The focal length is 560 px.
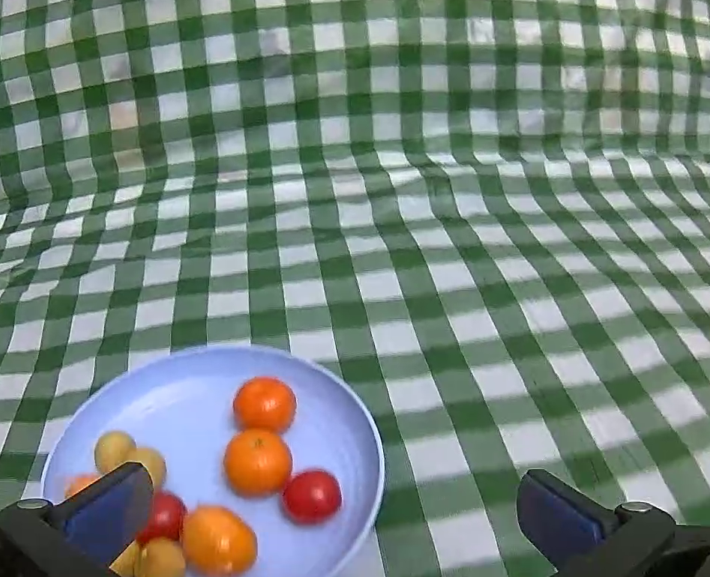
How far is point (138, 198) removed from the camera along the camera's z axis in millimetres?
591

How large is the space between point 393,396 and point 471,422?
55 millimetres

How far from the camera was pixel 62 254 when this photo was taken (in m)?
0.515

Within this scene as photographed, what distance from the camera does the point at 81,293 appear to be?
46.1 cm

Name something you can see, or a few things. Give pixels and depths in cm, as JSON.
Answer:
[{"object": "plate", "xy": [341, 407], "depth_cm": 33.5}]

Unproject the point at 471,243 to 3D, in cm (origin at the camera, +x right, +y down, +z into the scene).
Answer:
(10.7, -4.2, 50.6)

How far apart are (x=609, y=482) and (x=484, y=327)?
159mm

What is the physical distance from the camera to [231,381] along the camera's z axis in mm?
365

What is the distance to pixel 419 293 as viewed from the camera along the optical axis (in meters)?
0.453

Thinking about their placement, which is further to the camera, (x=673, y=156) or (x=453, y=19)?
(x=673, y=156)

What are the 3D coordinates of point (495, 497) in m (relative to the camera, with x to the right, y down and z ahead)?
(0.081, 0.117, 0.294)

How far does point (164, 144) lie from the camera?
2.031 ft

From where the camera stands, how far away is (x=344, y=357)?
0.401 meters

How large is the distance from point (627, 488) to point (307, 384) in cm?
21.2

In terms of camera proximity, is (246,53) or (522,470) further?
(246,53)

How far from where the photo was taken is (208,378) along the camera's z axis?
0.366 meters

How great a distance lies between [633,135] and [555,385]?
1.596ft

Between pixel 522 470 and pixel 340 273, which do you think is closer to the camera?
pixel 522 470
